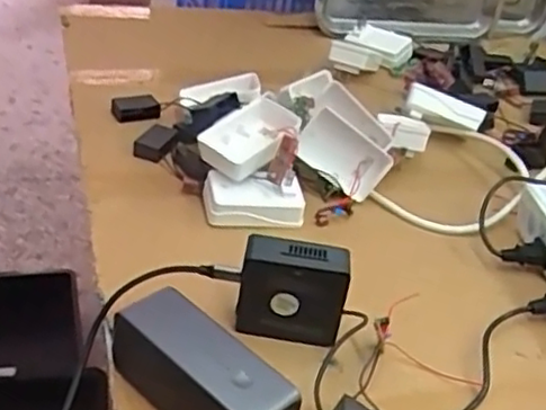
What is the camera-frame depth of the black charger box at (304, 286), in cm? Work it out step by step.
Opposite edges: (239, 282), (346, 299)
Actual size parallel to the image plane ≈ 8.0 cm
Size in pixels = √((346 − 239)² + (299 − 282)²) = 108 px
Focal length ≈ 740 px
Distance from the camera = focal length × actual size ÷ size in pixels = 740 × 8.0 ÷ 108 = 54.8 cm
